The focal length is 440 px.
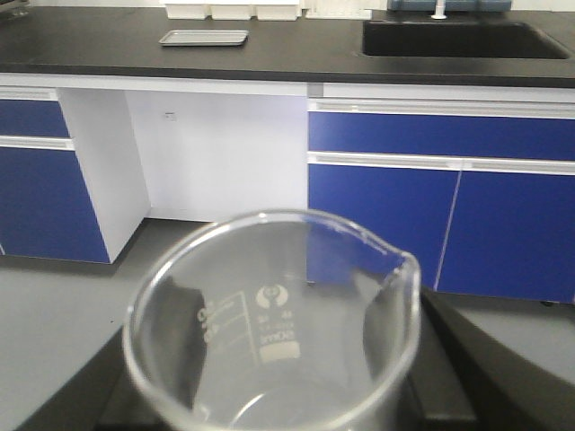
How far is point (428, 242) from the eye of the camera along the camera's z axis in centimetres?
126.0

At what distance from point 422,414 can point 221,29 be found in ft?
4.72

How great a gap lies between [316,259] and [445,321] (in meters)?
0.04

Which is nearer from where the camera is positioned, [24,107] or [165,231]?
[24,107]

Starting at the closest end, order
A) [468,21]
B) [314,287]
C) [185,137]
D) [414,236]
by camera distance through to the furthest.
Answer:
[314,287] < [414,236] < [468,21] < [185,137]

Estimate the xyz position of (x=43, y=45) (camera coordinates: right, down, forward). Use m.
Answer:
(-0.687, -0.442, 1.262)

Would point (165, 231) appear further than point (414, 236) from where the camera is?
Yes

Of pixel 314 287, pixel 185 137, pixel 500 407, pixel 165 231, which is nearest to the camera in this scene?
pixel 500 407

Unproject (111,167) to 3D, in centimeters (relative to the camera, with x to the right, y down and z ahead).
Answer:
(-57.5, -11.2, 146.3)

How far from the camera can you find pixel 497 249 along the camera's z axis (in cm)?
123.9

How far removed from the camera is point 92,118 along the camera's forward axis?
1.34m

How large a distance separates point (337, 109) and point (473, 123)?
32.3cm

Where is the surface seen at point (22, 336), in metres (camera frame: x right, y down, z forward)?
(-0.787, 0.401, 1.333)

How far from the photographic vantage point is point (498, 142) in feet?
3.53

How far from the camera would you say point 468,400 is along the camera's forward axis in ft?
0.26

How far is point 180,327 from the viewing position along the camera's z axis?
0.336ft

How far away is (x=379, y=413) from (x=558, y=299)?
146.5 cm

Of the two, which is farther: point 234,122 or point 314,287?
point 234,122

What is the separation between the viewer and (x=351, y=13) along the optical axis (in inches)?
58.68

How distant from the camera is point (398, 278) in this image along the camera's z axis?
10.5 centimetres

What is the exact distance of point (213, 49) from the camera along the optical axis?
1192 millimetres

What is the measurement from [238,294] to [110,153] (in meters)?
1.46

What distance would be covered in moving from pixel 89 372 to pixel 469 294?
140.5 centimetres
